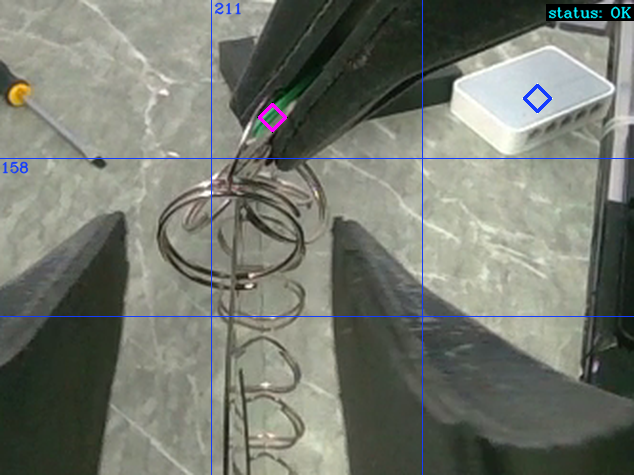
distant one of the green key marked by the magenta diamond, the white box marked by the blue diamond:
the white box
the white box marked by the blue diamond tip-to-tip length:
4.6 inches
